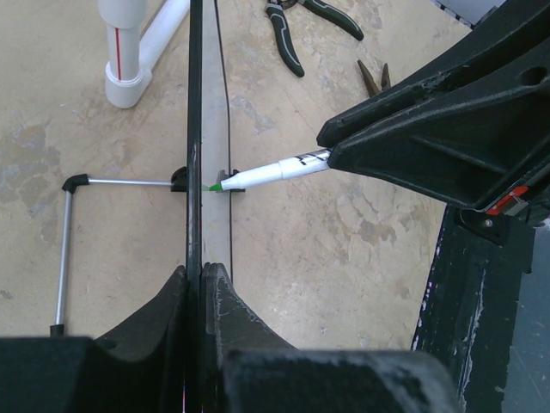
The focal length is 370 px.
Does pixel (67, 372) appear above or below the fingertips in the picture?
Pixel (67, 372) appears below the fingertips in the picture.
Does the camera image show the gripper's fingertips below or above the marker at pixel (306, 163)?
In the camera image, the gripper's fingertips are below the marker at pixel (306, 163).
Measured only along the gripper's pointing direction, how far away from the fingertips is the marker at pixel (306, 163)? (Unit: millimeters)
The marker at pixel (306, 163) is 51 mm ahead.
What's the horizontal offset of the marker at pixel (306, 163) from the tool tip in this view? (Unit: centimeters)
My estimate is 4.8 cm to the right.
